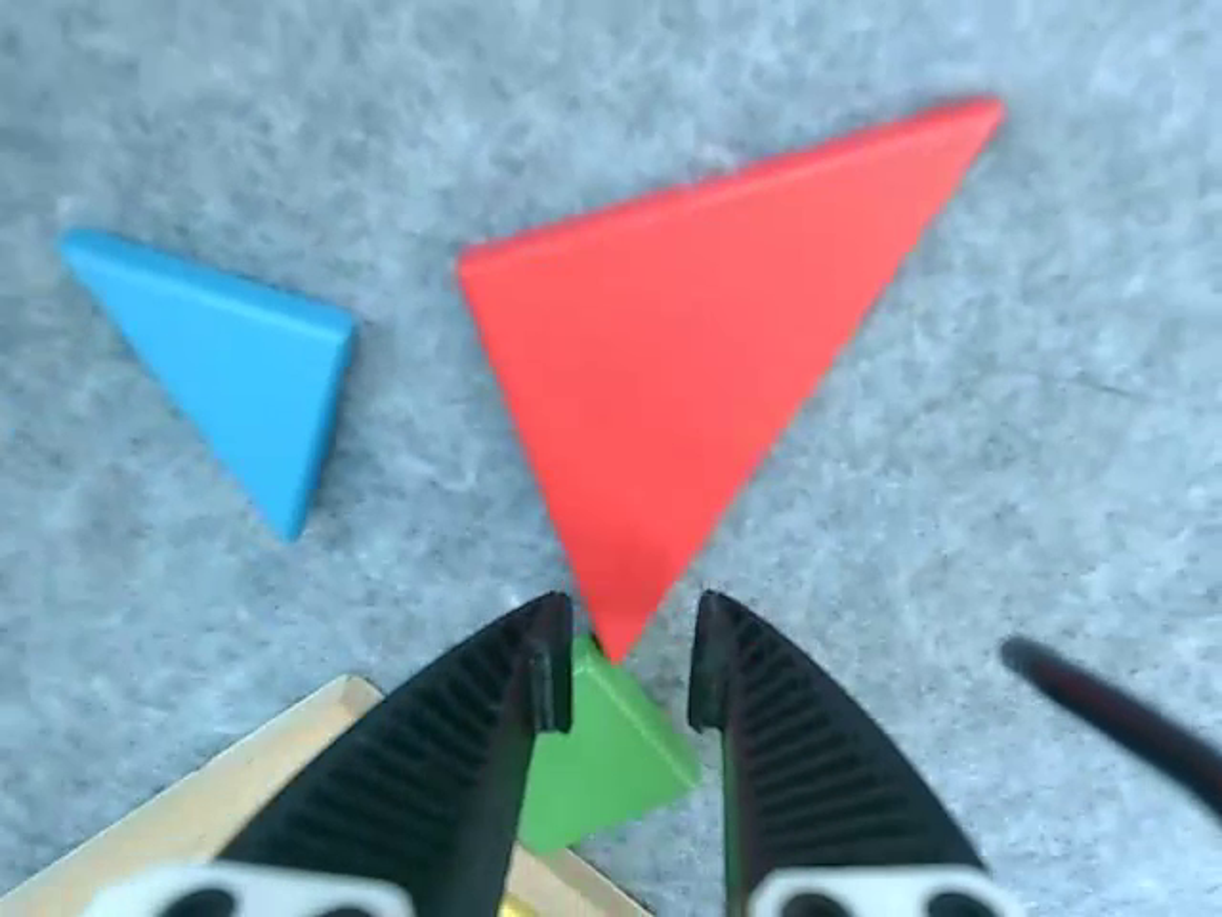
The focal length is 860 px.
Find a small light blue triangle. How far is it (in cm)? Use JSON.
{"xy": [230, 365], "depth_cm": 10.8}
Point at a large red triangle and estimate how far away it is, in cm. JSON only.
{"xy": [695, 325], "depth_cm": 11.0}
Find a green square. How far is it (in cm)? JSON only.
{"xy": [602, 747], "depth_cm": 14.4}
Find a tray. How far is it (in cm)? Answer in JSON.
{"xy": [230, 791], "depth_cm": 14.4}
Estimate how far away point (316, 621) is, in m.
0.140
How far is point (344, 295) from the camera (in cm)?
11.4
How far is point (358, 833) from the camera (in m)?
0.080
